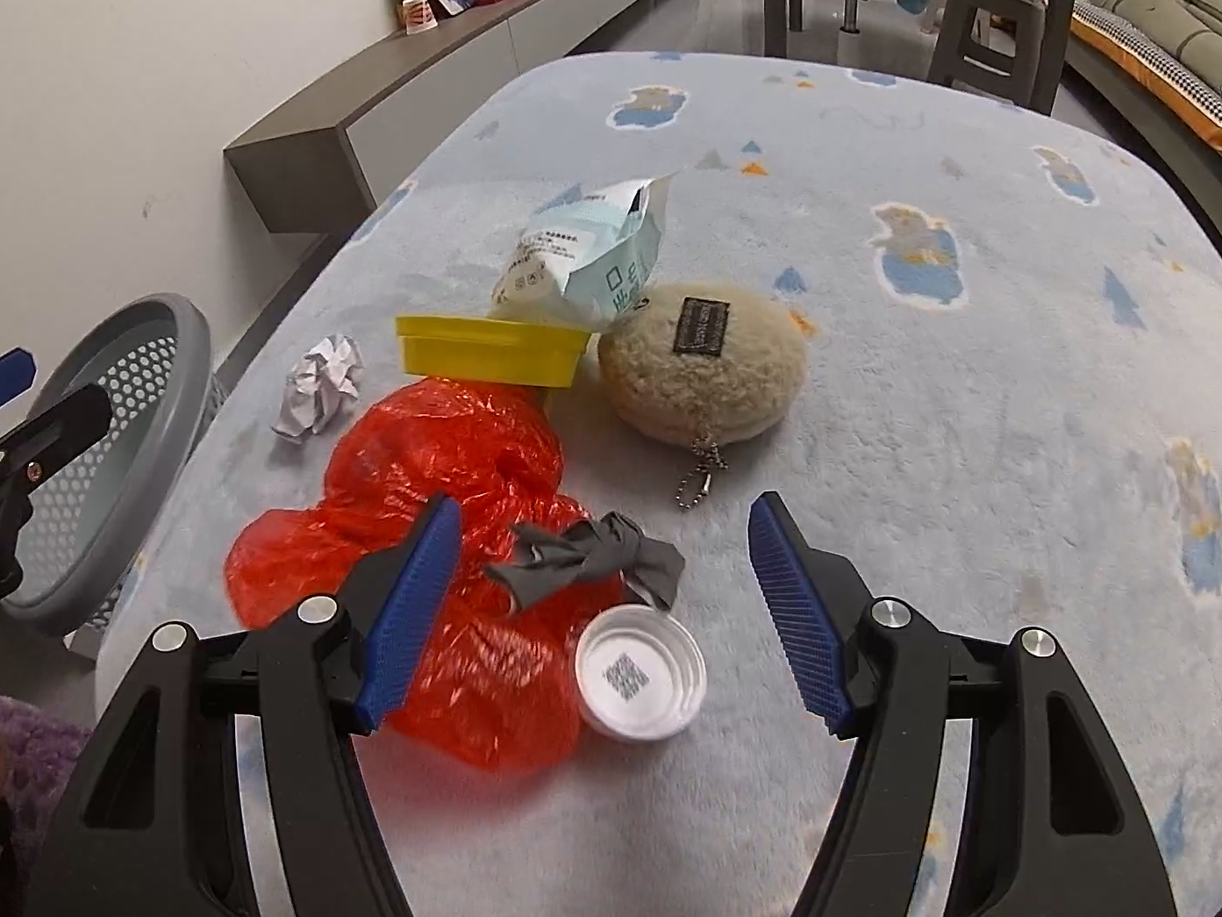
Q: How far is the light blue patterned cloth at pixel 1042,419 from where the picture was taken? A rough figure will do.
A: 18cm
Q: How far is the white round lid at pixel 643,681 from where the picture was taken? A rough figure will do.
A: 14cm
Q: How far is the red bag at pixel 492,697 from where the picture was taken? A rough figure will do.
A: 11cm
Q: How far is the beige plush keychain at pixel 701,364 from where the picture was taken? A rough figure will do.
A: 17cm
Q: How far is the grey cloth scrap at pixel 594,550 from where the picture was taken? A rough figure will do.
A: 15cm
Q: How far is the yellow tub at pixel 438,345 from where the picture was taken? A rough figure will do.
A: 17cm
